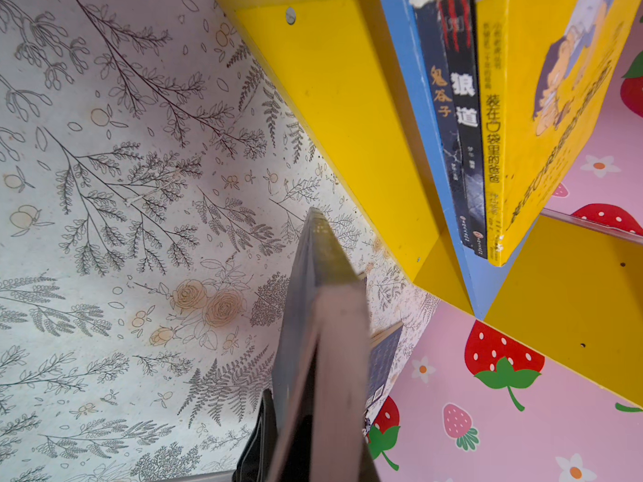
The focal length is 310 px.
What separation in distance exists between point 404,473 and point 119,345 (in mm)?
737

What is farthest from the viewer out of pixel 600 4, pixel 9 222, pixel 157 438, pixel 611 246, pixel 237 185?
pixel 611 246

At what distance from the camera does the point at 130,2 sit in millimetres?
183

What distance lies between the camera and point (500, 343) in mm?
732

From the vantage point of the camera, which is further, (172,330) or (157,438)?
(157,438)

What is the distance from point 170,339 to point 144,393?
0.050 m

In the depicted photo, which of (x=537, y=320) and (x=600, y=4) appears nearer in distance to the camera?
(x=600, y=4)

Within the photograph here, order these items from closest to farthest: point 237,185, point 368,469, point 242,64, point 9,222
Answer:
point 368,469 → point 9,222 → point 242,64 → point 237,185

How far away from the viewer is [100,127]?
0.630 feet

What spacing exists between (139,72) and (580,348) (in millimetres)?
578

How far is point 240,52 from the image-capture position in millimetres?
234

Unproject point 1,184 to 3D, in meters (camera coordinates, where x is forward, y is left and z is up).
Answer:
(0.171, 0.170, 0.028)

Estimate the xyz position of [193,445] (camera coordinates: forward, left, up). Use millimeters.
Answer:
(337, 140, -210)

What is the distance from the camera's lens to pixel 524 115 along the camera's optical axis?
156 mm

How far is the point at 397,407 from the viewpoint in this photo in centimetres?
78.2

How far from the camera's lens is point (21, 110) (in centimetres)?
16.7

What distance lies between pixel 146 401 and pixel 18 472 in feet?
0.281

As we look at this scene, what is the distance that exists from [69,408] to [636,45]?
74.7 centimetres

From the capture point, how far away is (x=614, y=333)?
0.410 meters

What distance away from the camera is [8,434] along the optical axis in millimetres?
212

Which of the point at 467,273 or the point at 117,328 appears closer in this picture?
the point at 117,328

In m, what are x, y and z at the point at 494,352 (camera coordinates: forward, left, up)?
(0.730, -0.421, -0.255)

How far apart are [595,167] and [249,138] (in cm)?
70.4
